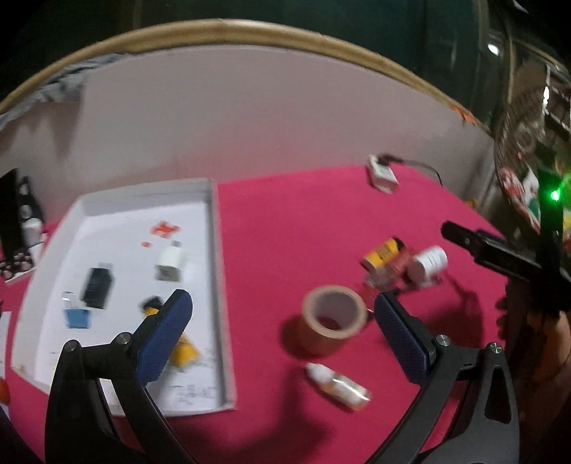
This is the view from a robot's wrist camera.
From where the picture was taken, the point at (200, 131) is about 12.4 in away.
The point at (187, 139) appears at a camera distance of 12.3 in.
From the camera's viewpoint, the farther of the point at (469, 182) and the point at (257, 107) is the point at (469, 182).
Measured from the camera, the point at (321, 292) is 6.9 in away.
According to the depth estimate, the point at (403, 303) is 8.8 in from the camera.
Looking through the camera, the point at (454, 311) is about 8.3 in away.
